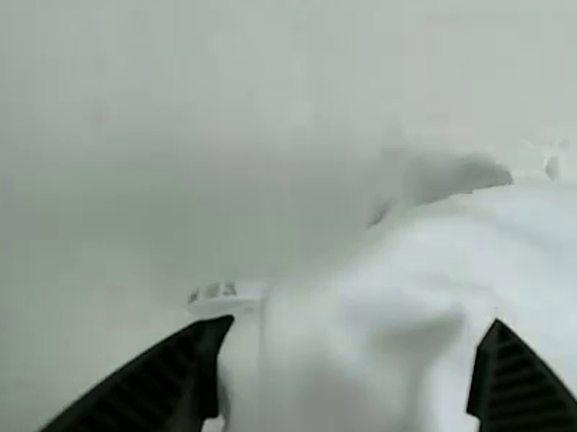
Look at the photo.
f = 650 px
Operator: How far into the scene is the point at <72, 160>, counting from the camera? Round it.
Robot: 34 cm
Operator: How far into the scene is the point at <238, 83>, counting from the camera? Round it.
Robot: 33 cm
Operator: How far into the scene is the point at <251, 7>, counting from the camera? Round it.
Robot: 34 cm
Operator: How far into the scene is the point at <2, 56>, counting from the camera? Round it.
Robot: 36 cm
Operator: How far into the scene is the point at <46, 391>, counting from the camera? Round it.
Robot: 32 cm
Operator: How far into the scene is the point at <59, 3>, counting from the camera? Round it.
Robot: 36 cm
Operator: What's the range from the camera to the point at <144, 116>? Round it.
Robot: 34 cm
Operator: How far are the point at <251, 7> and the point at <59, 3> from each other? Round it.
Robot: 11 cm
